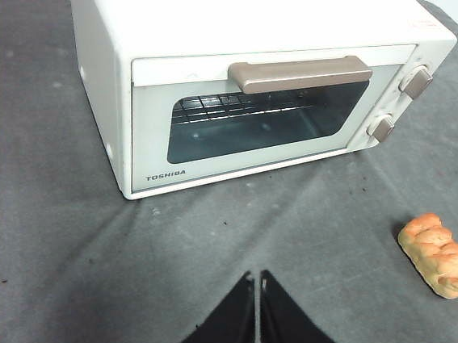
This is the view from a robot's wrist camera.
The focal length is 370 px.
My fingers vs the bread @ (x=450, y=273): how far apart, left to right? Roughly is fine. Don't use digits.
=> Twenty-two centimetres right.
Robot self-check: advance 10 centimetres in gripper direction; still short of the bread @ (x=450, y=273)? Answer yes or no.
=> Yes.
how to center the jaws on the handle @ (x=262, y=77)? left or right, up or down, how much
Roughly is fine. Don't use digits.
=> Zero centimetres right, then six centimetres up.
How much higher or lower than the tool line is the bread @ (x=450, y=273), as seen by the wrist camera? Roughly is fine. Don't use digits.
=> Sixteen centimetres down.
